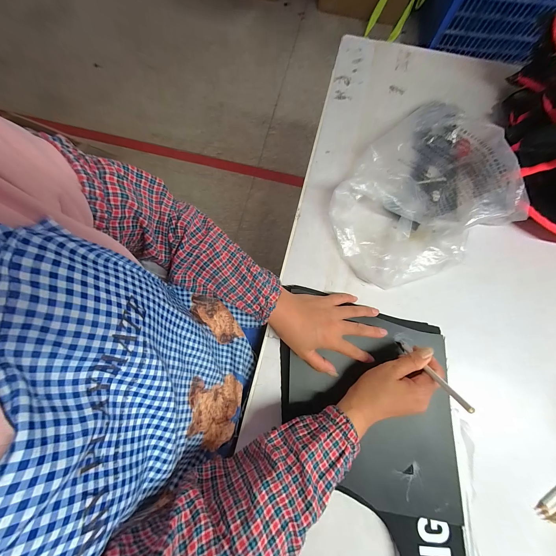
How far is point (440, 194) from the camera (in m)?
0.338
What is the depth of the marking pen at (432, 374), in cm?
30.7
